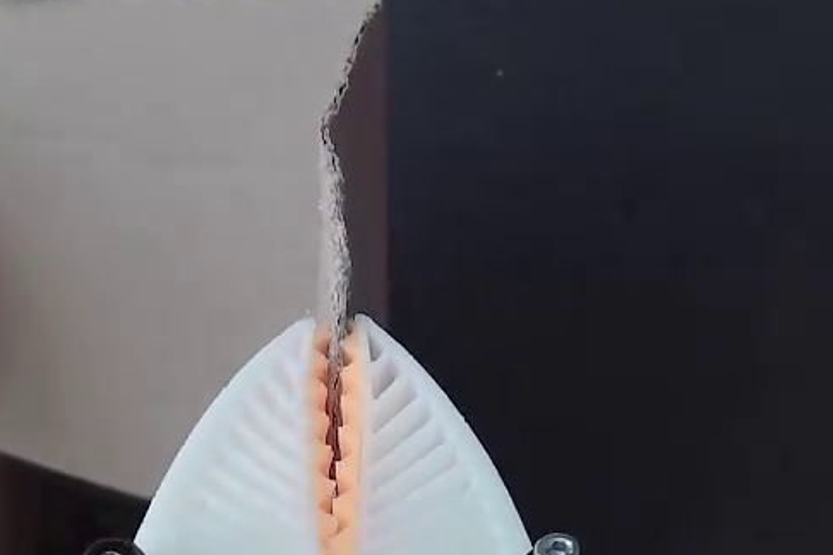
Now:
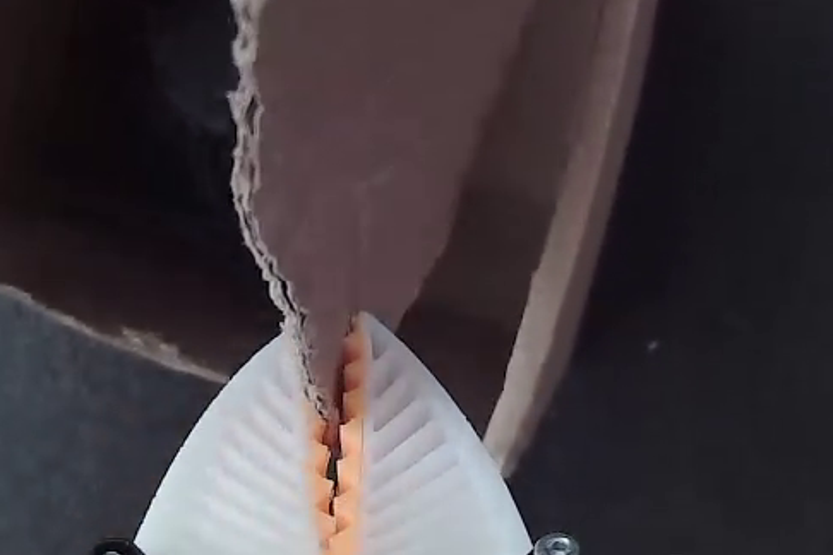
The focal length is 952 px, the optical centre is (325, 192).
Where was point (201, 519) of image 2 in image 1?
moved
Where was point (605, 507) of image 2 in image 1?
out of view
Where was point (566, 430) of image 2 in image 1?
out of view
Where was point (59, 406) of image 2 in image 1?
out of view
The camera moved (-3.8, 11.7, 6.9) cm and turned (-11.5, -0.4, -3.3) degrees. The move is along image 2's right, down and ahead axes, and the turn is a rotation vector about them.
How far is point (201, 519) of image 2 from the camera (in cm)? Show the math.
In image 1: it moved, so can't triangulate
Estimated depth ≈ 11.2 cm
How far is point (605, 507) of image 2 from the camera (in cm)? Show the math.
In image 1: out of view, so can't triangulate
Estimated depth ≈ 23.4 cm
